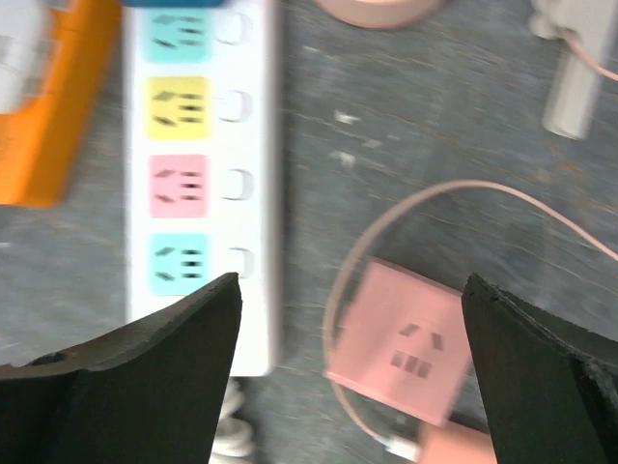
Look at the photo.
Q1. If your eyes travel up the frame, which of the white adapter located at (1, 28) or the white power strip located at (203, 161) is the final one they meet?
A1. the white adapter

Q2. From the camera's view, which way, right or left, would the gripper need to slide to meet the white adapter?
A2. left

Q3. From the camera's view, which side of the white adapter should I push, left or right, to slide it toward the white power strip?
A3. left

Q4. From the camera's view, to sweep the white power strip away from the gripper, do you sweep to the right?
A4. no

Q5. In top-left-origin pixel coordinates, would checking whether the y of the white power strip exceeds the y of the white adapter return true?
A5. yes

